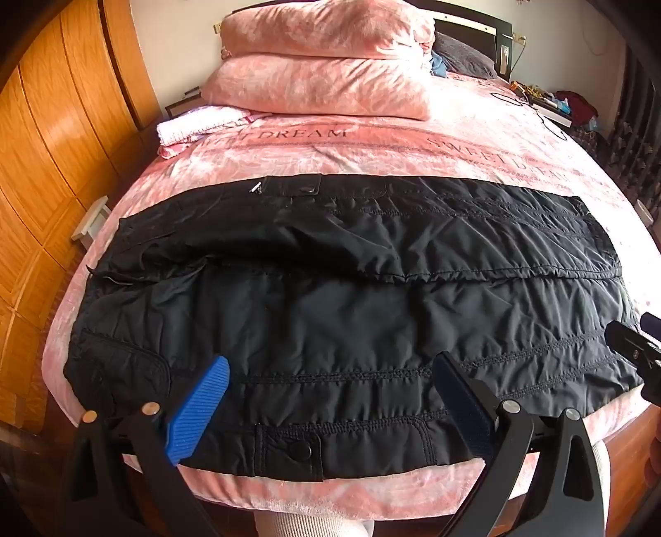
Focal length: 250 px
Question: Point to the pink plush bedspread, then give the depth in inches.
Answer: <372, 152>, 16.7 in

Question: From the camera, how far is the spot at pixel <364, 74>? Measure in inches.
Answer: 17.9 in

